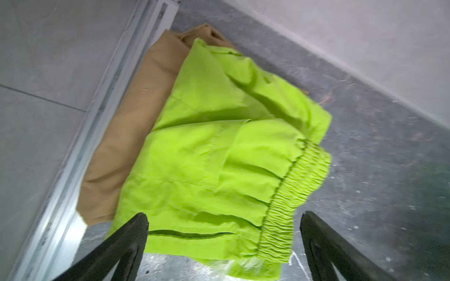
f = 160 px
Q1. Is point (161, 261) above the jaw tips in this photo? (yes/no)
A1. No

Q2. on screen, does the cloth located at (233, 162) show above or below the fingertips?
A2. Above

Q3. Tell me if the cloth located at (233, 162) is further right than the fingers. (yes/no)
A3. Yes

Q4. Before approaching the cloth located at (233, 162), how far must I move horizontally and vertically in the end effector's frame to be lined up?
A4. Right by 14 millimetres; down by 39 millimetres

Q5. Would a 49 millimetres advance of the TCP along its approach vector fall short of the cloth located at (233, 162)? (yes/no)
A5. Yes

